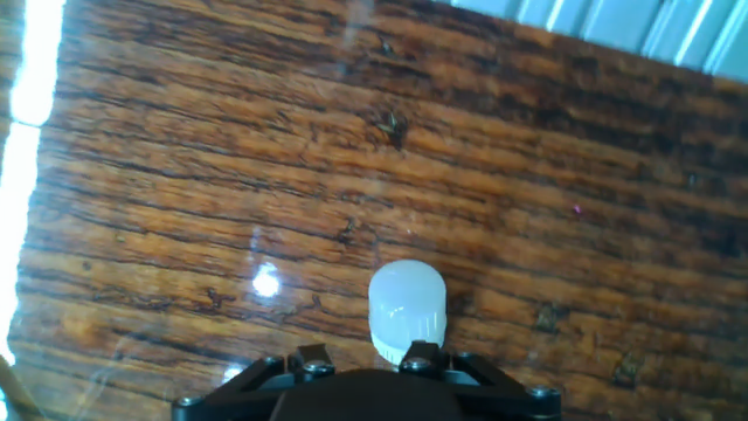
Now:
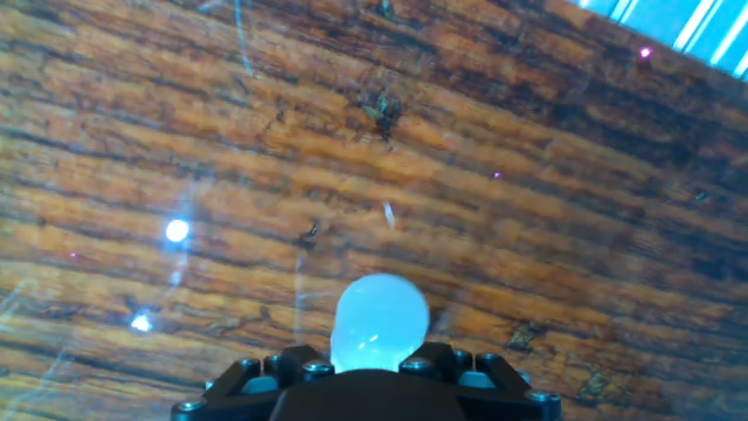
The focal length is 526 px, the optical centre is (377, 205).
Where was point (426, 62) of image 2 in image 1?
[423, 86]
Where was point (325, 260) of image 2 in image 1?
[361, 252]
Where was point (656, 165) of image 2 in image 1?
[642, 153]
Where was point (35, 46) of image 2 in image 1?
[140, 101]
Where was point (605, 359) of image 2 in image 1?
[634, 339]
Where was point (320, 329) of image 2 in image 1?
[364, 313]
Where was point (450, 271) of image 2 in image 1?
[470, 258]
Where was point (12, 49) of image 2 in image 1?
[125, 105]
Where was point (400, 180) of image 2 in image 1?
[415, 182]
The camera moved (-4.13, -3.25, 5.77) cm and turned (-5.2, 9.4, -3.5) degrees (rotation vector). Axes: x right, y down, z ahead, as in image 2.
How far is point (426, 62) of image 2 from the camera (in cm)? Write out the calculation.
Match in image 1: (423, 86)
Lens distortion: small
Without the rotation = (423, 86) rotated by (5.2, -9.4, 3.5) degrees = (345, 35)
Shift in x = 345 - 426 = -81 px
Pixels from centre = 345 - 377 = -32 px
Depth = (focal length × move right - pixels from centre × move ahead) / shift = (526 × (-4.13) - (-32) × 5.77) / (-81) = (-2172.38 - (-184.64)) / (-81) = -1987.74 / (-81) = 24.5 cm
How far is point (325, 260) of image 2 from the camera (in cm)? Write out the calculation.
Match in image 1: (361, 252)
Lens distortion: small
Without the rotation = (361, 252) rotated by (5.2, -9.4, 3.5) degrees = (272, 201)
Shift in y = 201 - 260 = -59 px
Pixels from centre = 201 - 205 = -4 px
Depth = (focal length × move down - pixels from centre × move ahead) / shift = (526 × (-3.25) - (-4) × 5.77) / (-59) = (-1709.5 - (-23.08)) / (-59) = -1686.42 / (-59) = 28.6 cm
